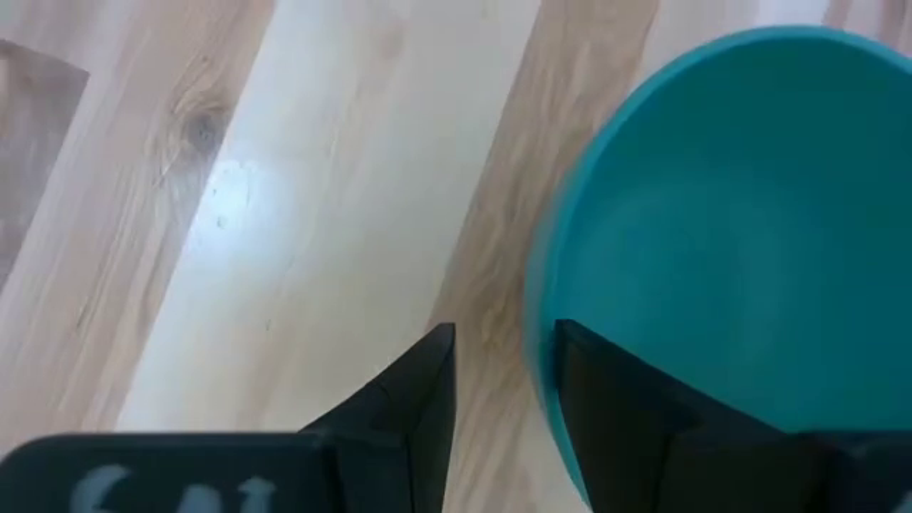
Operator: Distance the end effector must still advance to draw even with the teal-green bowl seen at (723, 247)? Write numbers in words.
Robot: seven centimetres
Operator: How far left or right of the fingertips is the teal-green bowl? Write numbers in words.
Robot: right: nine centimetres
